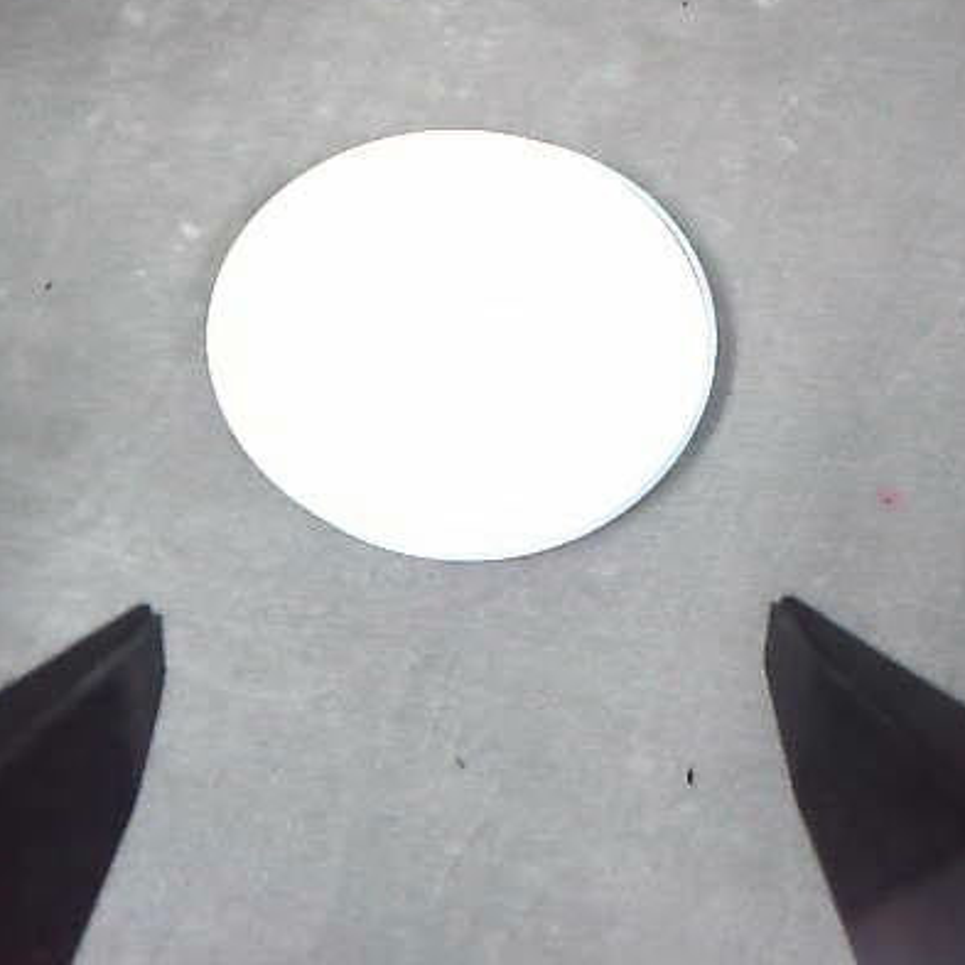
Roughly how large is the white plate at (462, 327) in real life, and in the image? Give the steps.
Physical span ≈ 21.8 cm
Edges: (207, 344), (715, 344)
Span in pixels = 715 - 207 = 508 px
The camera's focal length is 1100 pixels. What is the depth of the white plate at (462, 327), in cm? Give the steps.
Depth = focal length × physical span / span in pixels = 1100 × 21.8 / 508 = 47.2 cm
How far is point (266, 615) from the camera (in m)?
0.435
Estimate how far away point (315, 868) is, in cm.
39.1
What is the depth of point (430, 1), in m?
0.584
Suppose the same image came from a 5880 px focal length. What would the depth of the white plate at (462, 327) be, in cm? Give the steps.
Depth = focal length × physical span / span in pixels = 5880 × 21.8 / 508 = 252.3 cm
